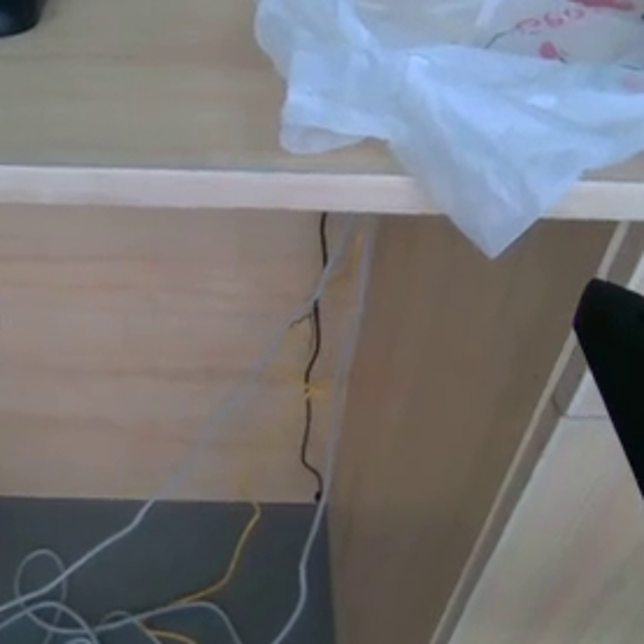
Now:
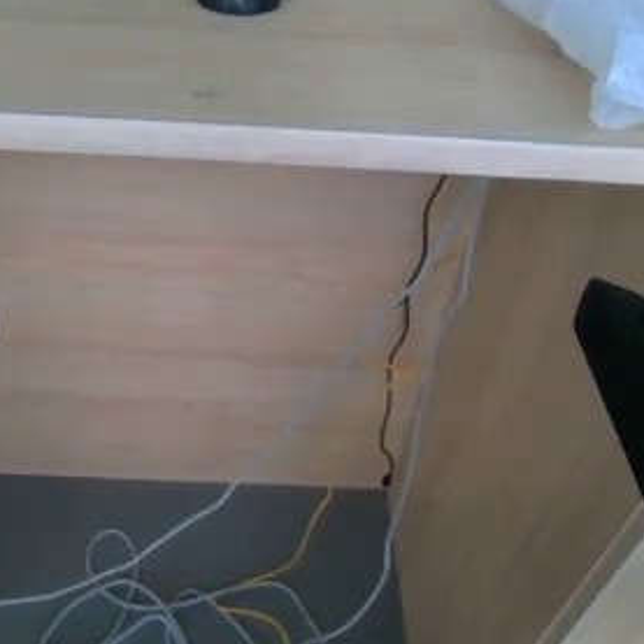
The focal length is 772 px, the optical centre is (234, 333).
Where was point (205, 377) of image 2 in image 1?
[124, 395]
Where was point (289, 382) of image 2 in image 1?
[209, 398]
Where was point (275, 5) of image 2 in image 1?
[29, 27]
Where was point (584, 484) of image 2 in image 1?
[444, 512]
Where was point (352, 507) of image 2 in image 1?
[278, 524]
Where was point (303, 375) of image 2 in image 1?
[222, 391]
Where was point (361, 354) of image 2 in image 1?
[276, 369]
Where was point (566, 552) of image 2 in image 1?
[433, 581]
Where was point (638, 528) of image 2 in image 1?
[479, 562]
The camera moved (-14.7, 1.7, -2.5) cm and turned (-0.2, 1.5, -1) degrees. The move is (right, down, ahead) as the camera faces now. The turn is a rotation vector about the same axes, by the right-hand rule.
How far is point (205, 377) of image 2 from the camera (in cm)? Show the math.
Match in image 1: (124, 395)
Lens distortion: small
Without the rotation = (124, 395) rotated by (0.2, -1.5, 1) degrees = (102, 390)
Shift in x = 102 − 205 = -103 px
Pixels from centre = 102 − 234 = -132 px
Depth = (focal length × move right − pixels from centre × move ahead) ÷ shift = (772 × (-14.7) − (-132) × (-2.5)) ÷ (-103) = (-11348.4 − 330) ÷ (-103) = -11678.4 ÷ (-103) = 113.4 cm
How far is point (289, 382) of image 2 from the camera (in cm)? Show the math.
Match in image 1: (209, 398)
Lens distortion: small
Without the rotation = (209, 398) rotated by (0.2, -1.5, 1) degrees = (188, 395)
Shift in x = 188 − 289 = -101 px
Pixels from centre = 188 − 234 = -46 px
Depth = (focal length × move right − pixels from centre × move ahead) ÷ shift = (772 × (-14.7) − (-46) × (-2.5)) ÷ (-101) = (-11348.4 − 115) ÷ (-101) = -11463.4 ÷ (-101) = 113.5 cm
